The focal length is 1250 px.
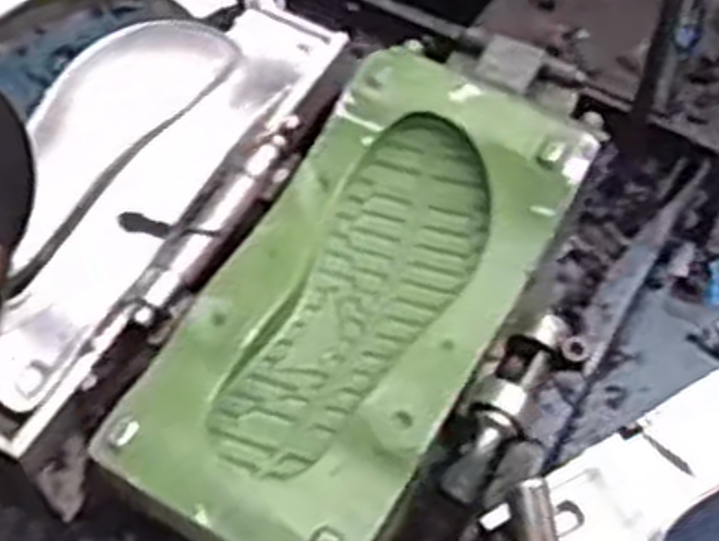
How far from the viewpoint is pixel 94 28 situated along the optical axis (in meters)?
1.12

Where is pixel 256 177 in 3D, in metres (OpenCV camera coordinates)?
(-0.068, -0.061, 0.820)

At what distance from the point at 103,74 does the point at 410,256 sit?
255mm

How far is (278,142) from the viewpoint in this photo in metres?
0.84

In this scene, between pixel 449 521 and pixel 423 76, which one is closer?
pixel 449 521

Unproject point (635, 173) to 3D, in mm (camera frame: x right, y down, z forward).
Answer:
(222, -78, 1021)

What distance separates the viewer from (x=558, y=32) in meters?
1.29

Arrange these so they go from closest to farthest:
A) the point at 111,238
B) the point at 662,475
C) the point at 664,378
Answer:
the point at 662,475 → the point at 111,238 → the point at 664,378

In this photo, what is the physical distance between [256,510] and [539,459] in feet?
0.77

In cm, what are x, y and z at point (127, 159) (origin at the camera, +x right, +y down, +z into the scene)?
(-15.6, -7.5, 83.2)

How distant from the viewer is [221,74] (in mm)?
871

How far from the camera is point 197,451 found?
29.51 inches

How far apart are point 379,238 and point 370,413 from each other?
14.0cm

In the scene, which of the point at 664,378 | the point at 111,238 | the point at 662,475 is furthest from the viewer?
the point at 664,378

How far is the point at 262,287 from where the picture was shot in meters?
0.80

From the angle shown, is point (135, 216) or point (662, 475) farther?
point (135, 216)

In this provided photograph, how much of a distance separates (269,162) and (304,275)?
0.257 feet

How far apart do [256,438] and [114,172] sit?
0.20 m

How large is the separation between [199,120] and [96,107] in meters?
0.08

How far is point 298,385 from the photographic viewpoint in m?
0.79

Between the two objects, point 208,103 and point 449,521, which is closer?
point 449,521

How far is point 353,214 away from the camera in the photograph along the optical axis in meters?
0.85

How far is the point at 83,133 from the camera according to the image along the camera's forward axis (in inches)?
33.23
